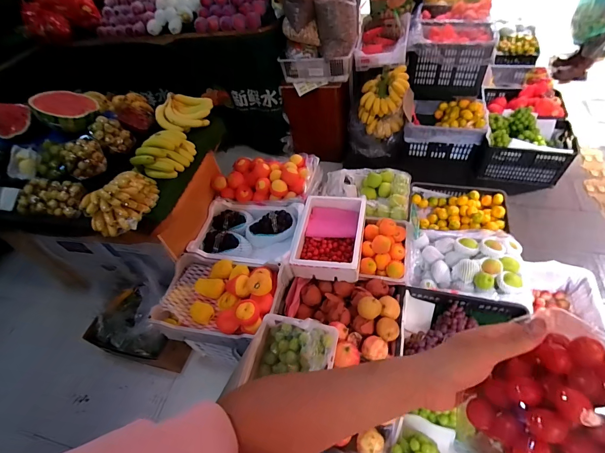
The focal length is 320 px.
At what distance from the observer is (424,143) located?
2301 millimetres

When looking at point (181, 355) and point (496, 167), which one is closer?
point (181, 355)

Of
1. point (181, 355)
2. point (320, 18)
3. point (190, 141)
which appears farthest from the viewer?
point (320, 18)

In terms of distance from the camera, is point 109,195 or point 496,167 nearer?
point 109,195

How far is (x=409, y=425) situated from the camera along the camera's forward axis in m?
1.13

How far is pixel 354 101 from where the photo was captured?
2.67 m

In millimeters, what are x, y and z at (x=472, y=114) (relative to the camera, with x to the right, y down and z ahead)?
(1107, -728, 2109)

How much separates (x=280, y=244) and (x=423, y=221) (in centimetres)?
80.2

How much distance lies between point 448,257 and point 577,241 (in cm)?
98.2

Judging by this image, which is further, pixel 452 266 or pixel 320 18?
pixel 320 18

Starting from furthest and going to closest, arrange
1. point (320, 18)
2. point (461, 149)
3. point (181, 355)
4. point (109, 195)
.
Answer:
point (461, 149) → point (320, 18) → point (181, 355) → point (109, 195)

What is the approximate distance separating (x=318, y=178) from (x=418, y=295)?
2.808 feet

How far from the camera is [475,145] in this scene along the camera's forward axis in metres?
2.16

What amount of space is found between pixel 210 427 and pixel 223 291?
47.59 inches

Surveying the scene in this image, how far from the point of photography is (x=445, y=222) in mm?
1770

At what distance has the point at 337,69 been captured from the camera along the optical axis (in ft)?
6.87

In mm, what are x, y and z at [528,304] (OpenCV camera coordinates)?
(943, 328, 1357)

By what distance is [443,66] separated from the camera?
7.411 feet

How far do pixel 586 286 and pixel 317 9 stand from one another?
2.05 metres

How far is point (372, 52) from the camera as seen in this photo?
2.21 meters

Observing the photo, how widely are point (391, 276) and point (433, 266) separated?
0.728 ft

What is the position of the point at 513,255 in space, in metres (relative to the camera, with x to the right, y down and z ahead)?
(0.936, 0.130, 1.437)

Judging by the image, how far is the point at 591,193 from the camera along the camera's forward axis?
1993 millimetres
